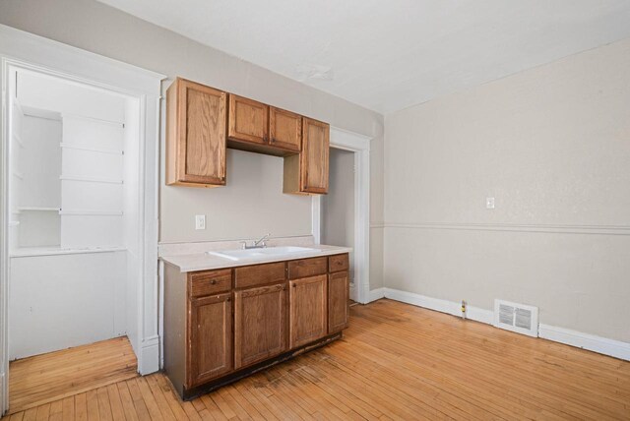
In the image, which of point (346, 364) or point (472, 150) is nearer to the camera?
point (346, 364)

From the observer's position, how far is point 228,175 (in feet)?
8.92

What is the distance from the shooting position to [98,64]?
205 centimetres

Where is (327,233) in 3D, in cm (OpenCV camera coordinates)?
(19, 35, 455)

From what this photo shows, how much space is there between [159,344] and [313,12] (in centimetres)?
271

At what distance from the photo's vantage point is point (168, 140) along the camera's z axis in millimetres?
2314

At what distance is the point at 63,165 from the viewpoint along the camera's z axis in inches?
108

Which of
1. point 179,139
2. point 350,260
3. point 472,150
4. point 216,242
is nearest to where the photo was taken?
point 179,139

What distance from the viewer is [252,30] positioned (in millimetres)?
2389

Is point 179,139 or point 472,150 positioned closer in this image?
point 179,139

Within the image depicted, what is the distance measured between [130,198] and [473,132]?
11.6 feet

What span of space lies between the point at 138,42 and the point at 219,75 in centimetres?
63

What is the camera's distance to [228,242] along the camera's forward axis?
270 centimetres

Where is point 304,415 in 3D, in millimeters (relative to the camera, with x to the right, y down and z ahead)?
(-61, 1204, 1772)

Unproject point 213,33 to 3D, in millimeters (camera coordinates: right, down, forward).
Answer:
(-814, -1412, 2414)

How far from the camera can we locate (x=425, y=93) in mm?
3607

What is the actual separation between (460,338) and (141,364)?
2731 mm

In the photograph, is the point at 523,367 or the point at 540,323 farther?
the point at 540,323

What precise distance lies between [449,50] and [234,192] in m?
2.28

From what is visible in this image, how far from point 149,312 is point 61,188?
154 cm

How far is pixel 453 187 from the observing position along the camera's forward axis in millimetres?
3582

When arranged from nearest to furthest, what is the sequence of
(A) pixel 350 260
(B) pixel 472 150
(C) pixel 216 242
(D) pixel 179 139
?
(D) pixel 179 139, (C) pixel 216 242, (B) pixel 472 150, (A) pixel 350 260

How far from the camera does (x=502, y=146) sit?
319 centimetres
